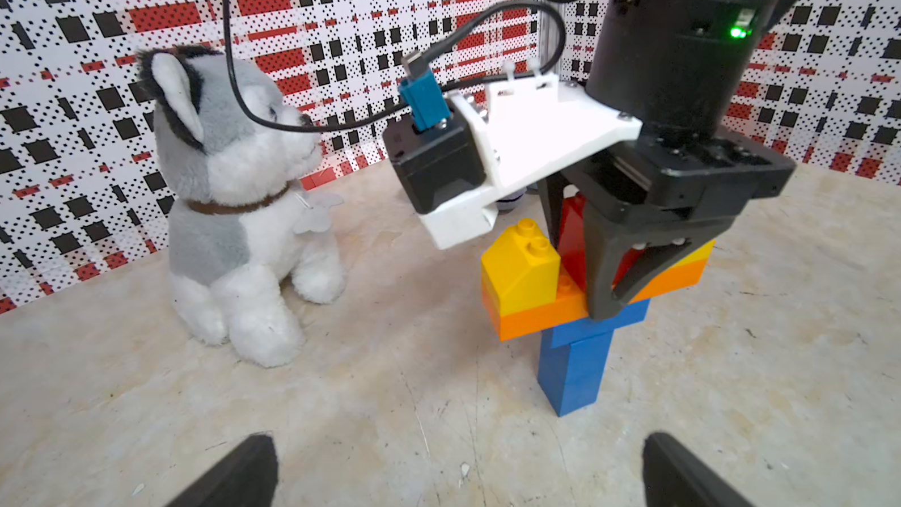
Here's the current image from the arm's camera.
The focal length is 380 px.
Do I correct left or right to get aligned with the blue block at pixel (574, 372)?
Pretty sure it's right.
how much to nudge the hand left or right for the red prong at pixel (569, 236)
Should be 6.3 centimetres to the right.
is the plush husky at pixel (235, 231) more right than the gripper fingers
Nope
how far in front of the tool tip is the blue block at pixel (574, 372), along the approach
12.5 centimetres in the pointing direction.
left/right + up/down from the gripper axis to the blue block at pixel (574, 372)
The alignment correction needed for the blue block at pixel (574, 372) in the gripper's frame is 7.9 centimetres to the right and 10.0 centimetres down.
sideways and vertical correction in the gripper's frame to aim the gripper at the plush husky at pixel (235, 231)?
It's 17.4 centimetres to the left and 4.6 centimetres down in the gripper's frame.
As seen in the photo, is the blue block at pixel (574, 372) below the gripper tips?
Nope.
